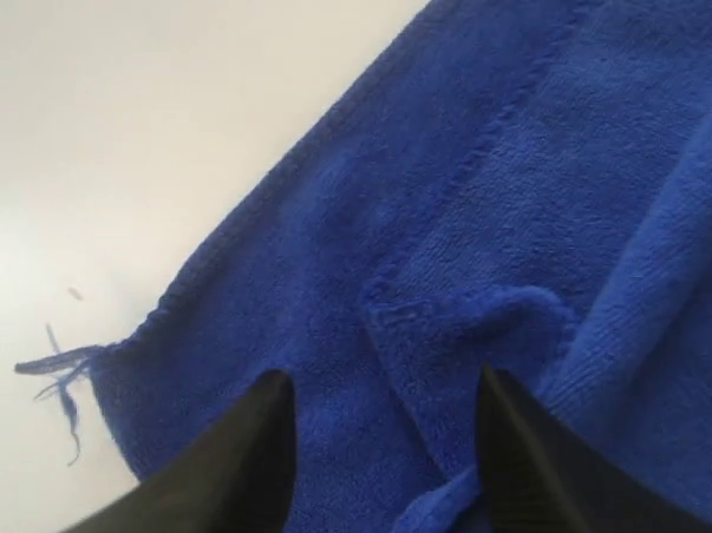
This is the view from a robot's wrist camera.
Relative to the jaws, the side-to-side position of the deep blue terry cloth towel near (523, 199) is 38 mm right.
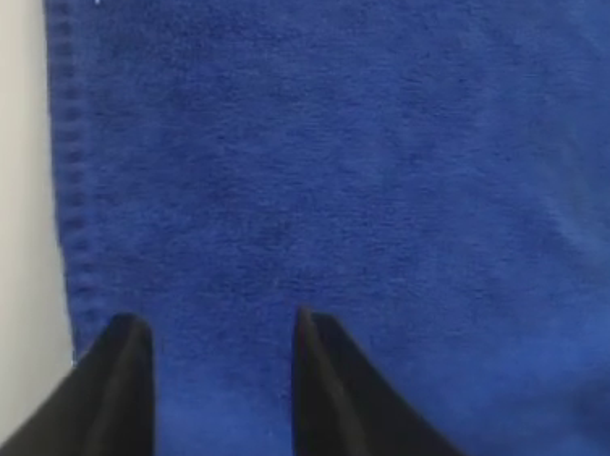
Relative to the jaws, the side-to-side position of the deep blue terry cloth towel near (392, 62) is 47 mm right.
